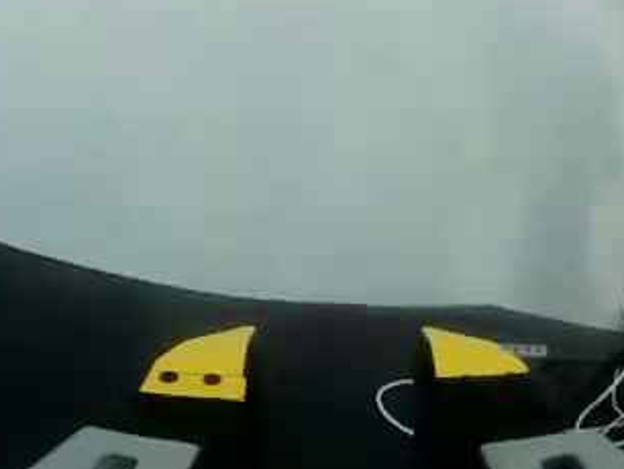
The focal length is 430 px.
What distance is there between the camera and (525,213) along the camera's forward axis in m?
0.853

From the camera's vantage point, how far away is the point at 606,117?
99.3 cm

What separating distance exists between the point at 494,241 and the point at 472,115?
259 millimetres

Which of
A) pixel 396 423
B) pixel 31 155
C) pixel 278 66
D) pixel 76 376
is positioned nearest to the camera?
pixel 76 376

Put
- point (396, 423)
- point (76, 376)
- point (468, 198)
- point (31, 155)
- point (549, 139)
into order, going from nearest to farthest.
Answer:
point (76, 376), point (396, 423), point (31, 155), point (468, 198), point (549, 139)

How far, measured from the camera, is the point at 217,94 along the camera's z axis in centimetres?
56.5

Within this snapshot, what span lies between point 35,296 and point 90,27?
0.361 m

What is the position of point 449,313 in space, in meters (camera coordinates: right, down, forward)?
(0.232, 0.142, 0.714)

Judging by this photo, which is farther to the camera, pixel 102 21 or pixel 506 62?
pixel 506 62

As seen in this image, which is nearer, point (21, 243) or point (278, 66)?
point (21, 243)

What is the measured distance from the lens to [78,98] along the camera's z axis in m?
0.487

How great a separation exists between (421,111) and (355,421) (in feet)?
1.920

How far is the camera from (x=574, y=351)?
0.473 metres

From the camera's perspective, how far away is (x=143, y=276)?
55.1cm

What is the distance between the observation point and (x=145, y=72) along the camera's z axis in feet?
1.705

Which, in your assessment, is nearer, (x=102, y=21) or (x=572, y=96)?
(x=102, y=21)

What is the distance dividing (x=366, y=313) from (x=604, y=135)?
35.31 inches

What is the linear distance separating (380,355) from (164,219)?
32.6cm

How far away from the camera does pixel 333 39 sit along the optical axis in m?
0.630

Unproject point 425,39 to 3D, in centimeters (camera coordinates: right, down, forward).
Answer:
(20.5, -34.8, 70.6)

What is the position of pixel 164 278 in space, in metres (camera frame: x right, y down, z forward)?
(-0.199, 0.065, 0.563)

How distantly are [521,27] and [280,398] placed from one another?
0.928 m

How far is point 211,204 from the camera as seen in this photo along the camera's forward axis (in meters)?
0.581
